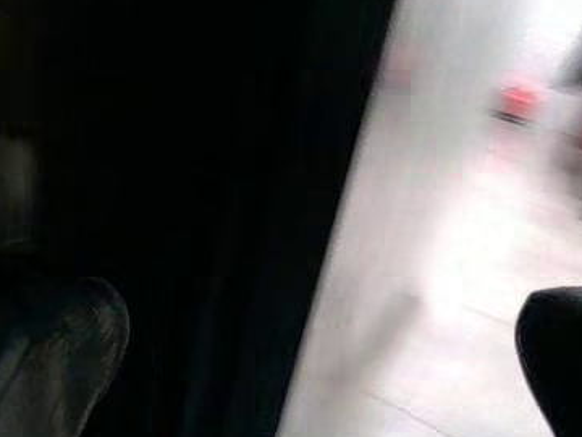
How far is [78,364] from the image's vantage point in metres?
0.085

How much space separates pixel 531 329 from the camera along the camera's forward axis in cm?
10.0

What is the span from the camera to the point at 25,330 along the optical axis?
0.221 ft

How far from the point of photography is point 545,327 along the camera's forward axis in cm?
9.6

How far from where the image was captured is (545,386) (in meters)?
0.095
